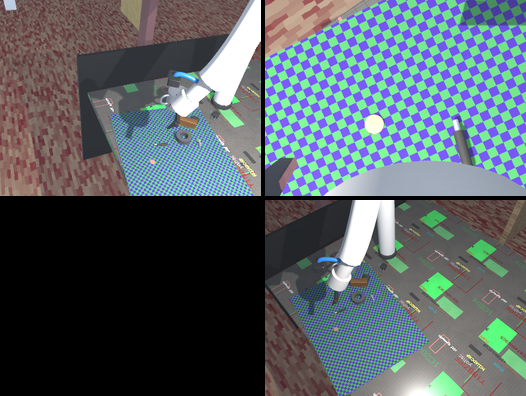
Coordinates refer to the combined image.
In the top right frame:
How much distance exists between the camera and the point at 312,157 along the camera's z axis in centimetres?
31.1

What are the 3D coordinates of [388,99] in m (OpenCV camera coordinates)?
(-0.007, 0.001, 0.305)

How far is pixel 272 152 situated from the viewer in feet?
1.044

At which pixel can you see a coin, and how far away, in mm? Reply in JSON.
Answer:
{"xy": [374, 124], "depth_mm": 302}

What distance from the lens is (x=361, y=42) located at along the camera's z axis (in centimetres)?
31.6

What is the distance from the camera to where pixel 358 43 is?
0.317 m

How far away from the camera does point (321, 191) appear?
305mm

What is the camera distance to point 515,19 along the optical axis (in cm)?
29.4

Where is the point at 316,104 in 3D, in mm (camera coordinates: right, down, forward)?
(-76, 7, 317)

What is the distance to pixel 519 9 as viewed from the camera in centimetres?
29.4

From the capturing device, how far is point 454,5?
30.5 cm

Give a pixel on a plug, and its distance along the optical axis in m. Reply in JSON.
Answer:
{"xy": [461, 143], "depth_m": 0.279}
